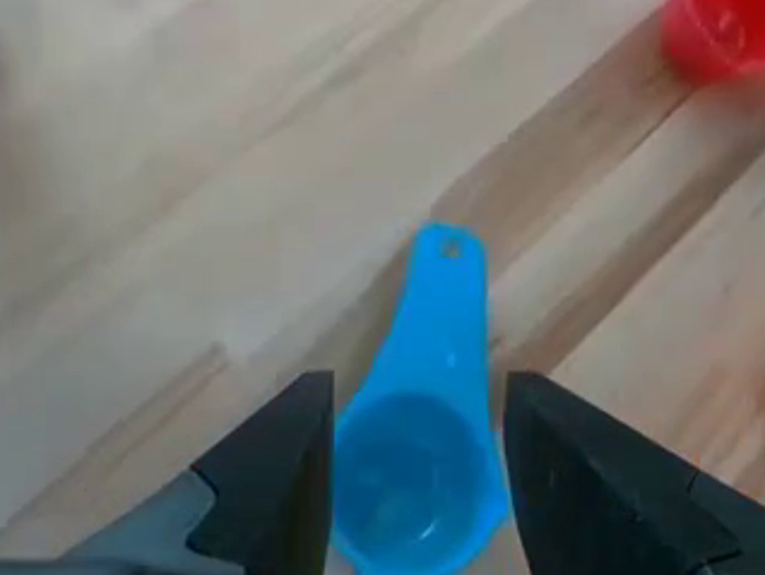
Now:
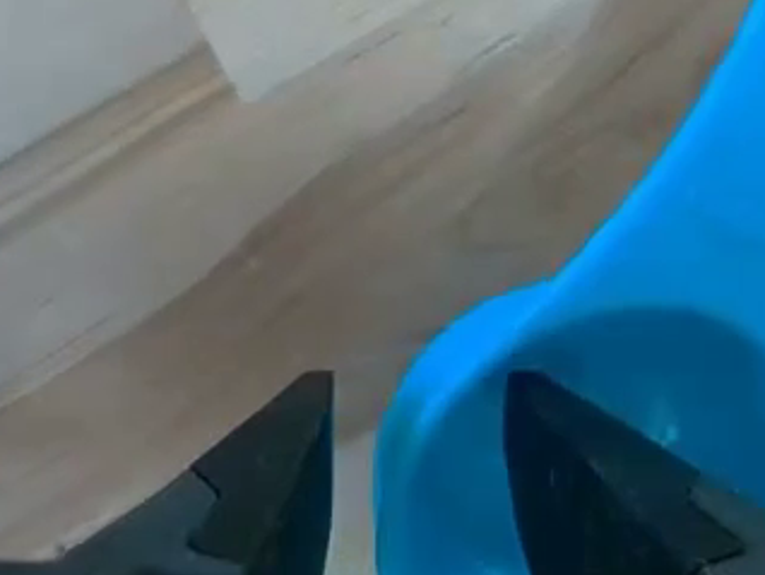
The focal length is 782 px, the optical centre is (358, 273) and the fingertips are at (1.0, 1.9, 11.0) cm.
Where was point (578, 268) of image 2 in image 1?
[370, 391]
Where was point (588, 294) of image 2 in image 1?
[374, 391]
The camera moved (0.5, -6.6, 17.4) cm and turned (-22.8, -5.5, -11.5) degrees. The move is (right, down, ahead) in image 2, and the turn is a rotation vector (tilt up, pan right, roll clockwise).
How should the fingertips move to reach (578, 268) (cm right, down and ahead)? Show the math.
Same point in image 1: (370, 391)
Lens distortion: small
Corrected for the turn = (370, 391) rotated by (22.8, 5.5, 11.5) degrees = (455, 84)
Disparity in y = 84 - 268 = -184 px
Pixels from centre = 84 - 273 = -189 px
Depth = (focal length * move down - pixels from centre * move ahead) / disparity = (782 * (-6.6) - (-189) * 17.4) / (-184) = (-5161.2 - (-3288.6)) / (-184) = -1872.6 / (-184) = 10.2 cm
Right of the camera = (x - centre x) * depth / focal length = (578 - 358) * 10.2 / 782 = 2.9 cm
Down from the camera = (y - centre y) * depth / focal length = (268 - 273) * 10.2 / 782 = -0.1 cm
Offset = (right, down, depth) - fingertips = (2.9, -0.1, 10.2) - (1.0, 1.9, 11.0) = (1.9, -2.0, -0.8) cm
Would the fingertips close on that exact spot? no
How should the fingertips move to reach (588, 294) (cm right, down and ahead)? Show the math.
Same point in image 1: (374, 391)
Lens distortion: small
Corrected for the turn = (374, 391) rotated by (22.8, 5.5, 11.5) degrees = (459, 85)
Disparity in y = 85 - 294 = -209 px
Pixels from centre = 85 - 273 = -188 px
Depth = (focal length * move down - pixels from centre * move ahead) / disparity = (782 * (-6.6) - (-188) * 17.4) / (-209) = (-5161.2 - (-3271.2)) / (-209) = -1890 / (-209) = 9.0 cm
Right of the camera = (x - centre x) * depth / focal length = (588 - 358) * 9.0 / 782 = 2.6 cm
Down from the camera = (y - centre y) * depth / focal length = (294 - 273) * 9.0 / 782 = 0.2 cm
Offset = (right, down, depth) - fingertips = (2.6, 0.2, 9.0) - (1.0, 1.9, 11.0) = (1.6, -1.7, -2.0) cm
Would the fingertips close on that exact spot? no
